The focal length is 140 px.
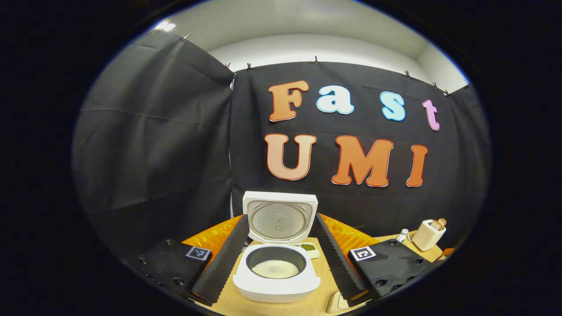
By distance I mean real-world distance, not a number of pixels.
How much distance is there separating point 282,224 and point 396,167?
748 millimetres

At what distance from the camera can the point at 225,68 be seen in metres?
0.847

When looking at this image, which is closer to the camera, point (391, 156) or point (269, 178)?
point (391, 156)

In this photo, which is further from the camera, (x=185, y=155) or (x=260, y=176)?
(x=260, y=176)

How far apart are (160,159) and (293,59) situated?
1191 millimetres

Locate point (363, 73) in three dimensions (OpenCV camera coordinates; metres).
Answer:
(0.569, -0.672, 0.679)

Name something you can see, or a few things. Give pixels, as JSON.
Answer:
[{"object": "white rice cooker", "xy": [275, 285]}]

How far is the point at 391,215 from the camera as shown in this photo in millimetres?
632

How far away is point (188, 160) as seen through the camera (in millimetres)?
634

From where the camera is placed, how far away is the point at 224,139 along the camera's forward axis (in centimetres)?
93.8

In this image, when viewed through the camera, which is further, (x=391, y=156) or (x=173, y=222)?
(x=391, y=156)

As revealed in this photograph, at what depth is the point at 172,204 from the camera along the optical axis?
51.0 cm

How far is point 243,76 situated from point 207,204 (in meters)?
1.142

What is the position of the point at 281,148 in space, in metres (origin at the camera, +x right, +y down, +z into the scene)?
(-0.002, -0.072, 0.866)

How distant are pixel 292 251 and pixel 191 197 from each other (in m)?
0.611

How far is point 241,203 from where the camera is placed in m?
0.982

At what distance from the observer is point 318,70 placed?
0.784m

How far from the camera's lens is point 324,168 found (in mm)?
785
